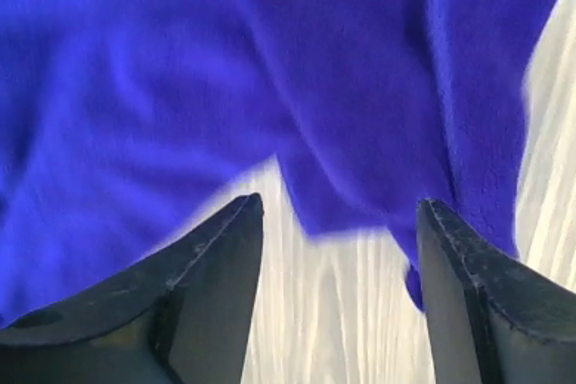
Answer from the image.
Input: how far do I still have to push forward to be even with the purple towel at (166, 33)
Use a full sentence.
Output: The axial distance from the jaws to the purple towel at (166, 33) is 8.7 centimetres.
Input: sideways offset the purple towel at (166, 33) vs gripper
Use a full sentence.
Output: The sideways correction needed to align the end effector with the purple towel at (166, 33) is 6.7 centimetres to the left.
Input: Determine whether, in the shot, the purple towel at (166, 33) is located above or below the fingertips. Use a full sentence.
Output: The purple towel at (166, 33) appears above the fingertips in the shot.
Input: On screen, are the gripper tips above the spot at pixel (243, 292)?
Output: Yes.
